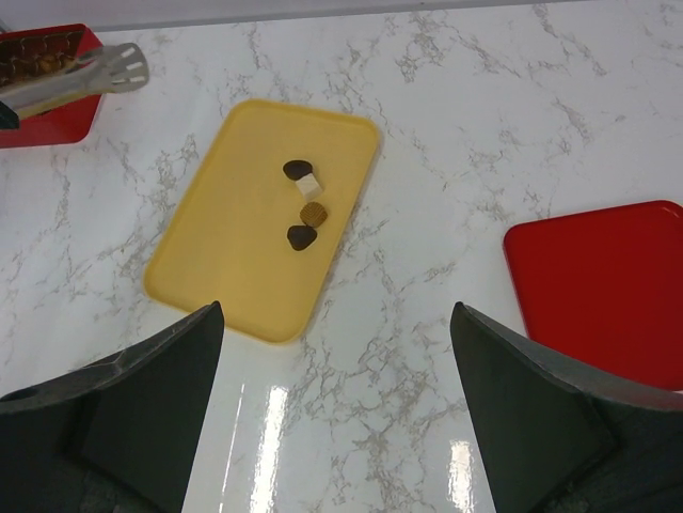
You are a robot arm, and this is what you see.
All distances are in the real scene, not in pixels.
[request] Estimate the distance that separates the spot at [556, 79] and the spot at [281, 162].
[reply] 367 millimeters
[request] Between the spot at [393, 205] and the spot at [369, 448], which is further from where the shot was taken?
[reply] the spot at [393, 205]
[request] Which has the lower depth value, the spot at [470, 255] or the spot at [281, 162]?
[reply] the spot at [470, 255]
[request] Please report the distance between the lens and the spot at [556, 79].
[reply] 524 millimeters
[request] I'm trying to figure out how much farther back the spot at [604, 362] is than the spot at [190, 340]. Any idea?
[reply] 270 millimeters
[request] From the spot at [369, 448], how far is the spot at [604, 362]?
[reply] 237 millimeters
